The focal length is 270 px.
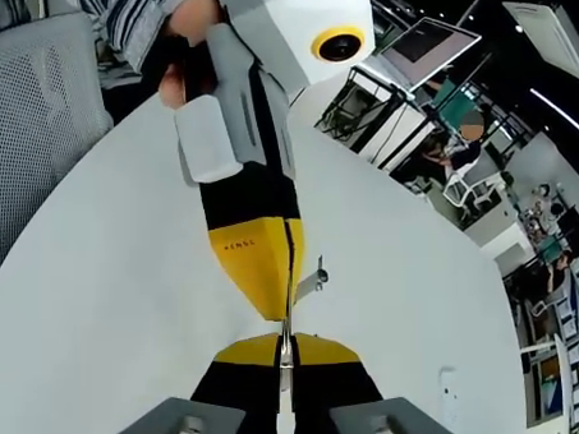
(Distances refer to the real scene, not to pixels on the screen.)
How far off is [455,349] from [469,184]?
2.288 m

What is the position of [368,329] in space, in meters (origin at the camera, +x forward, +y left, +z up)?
(0.309, -0.101, -0.141)

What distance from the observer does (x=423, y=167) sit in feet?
7.038

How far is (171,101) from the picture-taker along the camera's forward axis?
141mm

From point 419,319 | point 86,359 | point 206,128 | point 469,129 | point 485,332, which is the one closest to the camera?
point 206,128

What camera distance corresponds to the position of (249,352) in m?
0.090

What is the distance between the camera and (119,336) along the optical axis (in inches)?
6.60

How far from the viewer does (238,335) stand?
226 millimetres

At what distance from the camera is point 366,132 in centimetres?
83.9

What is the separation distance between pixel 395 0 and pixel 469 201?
365.6cm

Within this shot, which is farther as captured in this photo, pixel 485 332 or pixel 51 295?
pixel 485 332

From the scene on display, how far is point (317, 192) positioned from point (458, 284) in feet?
1.342

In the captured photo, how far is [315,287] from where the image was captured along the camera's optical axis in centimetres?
24.0

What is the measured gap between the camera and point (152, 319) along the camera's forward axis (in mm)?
192

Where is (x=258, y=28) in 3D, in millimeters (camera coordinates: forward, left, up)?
(97, 12, 83)

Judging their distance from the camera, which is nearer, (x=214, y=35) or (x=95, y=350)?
(x=214, y=35)

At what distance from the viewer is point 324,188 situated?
436 mm

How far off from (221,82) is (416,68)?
64.1 cm

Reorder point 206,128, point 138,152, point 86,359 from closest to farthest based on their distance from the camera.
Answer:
1. point 206,128
2. point 86,359
3. point 138,152

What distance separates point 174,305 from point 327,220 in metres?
0.249

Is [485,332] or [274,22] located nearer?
[274,22]

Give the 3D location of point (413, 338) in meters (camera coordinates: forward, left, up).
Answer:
(0.342, -0.186, -0.180)

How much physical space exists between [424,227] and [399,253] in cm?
17.9
